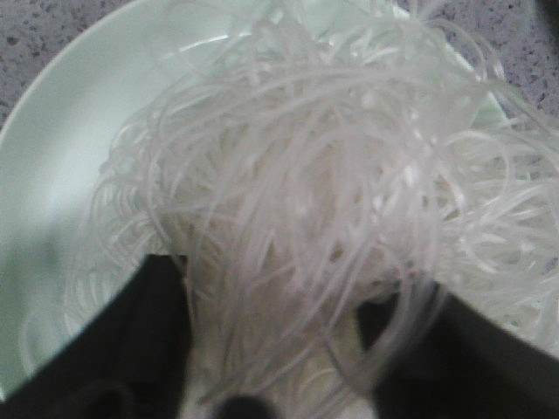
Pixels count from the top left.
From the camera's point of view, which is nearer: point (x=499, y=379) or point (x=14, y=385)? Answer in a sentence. Point (x=499, y=379) is in front.
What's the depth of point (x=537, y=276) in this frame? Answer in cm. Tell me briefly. 15.8 cm or so.
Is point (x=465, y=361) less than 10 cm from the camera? Yep
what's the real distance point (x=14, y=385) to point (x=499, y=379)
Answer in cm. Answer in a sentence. My estimate is 12.8 cm.
